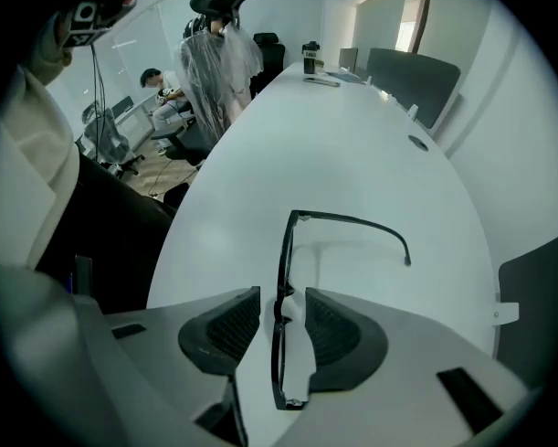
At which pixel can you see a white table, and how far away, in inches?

(352, 123), 10.3 inches

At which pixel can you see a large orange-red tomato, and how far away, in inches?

Not found.

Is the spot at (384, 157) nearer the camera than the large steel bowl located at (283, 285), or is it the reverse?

No large steel bowl in view.

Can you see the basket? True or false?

False.

